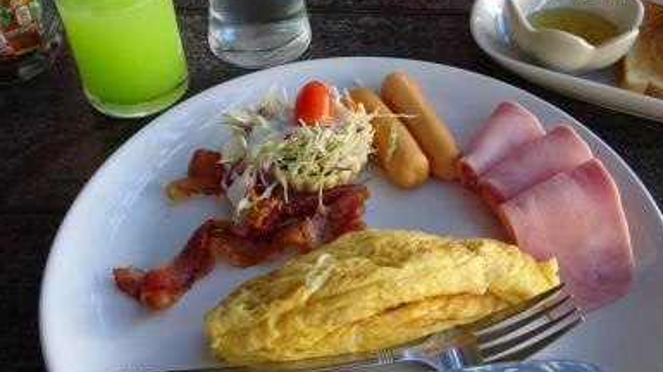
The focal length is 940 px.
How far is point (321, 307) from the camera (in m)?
0.37
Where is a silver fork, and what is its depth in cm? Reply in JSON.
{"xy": [426, 352], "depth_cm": 37.4}
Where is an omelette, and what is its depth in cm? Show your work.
Pixel: (371, 295)
Edge pixels: (205, 329), (553, 260)
Apparent span = √((553 − 205)² + (329 − 260)²) = 355 px
Real span ≈ 14.2 cm
Distance = focal length × real span ÷ apparent span = 940 × 14.2 ÷ 355 = 37.6 cm
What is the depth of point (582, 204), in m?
0.41
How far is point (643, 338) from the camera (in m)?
0.37
